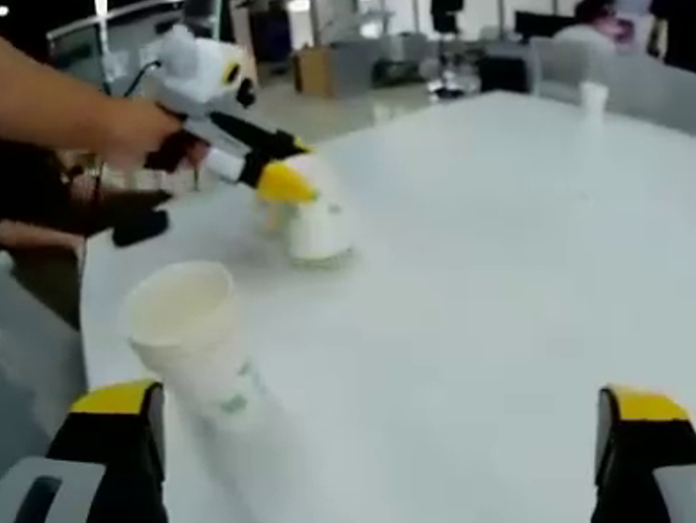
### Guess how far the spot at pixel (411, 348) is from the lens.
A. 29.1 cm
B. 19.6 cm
A

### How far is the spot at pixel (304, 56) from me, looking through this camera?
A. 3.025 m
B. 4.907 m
B

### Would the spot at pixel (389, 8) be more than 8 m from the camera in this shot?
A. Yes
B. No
B

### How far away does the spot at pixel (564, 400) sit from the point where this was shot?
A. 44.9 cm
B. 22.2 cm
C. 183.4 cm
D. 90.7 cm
B

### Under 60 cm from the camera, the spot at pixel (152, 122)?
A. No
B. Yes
B

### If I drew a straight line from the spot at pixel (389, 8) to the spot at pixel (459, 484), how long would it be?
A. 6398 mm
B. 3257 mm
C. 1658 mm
A

